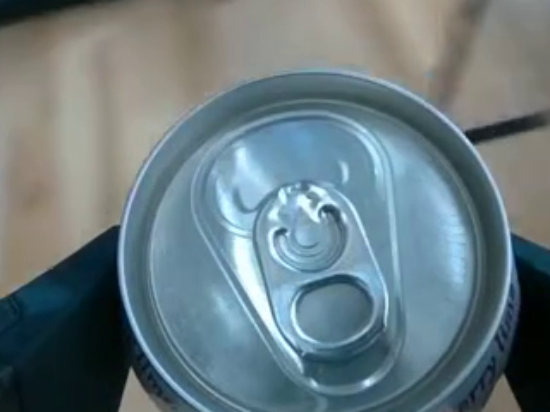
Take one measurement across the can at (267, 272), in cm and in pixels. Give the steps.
Real span ~ 5.6 cm
Edge pixels: (119, 272), (513, 272)
Span in the image = 513 - 119 = 394 px
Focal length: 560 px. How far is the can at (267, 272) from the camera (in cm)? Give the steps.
Distance = focal length * real span / span in the image = 560 * 5.6 / 394 = 8.0 cm
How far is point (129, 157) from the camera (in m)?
0.396
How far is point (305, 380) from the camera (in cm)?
7.3
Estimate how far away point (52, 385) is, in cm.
6.7
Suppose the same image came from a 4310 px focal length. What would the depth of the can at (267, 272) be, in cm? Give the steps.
Distance = focal length * real span / span in the image = 4310 * 5.6 / 394 = 61.3 cm
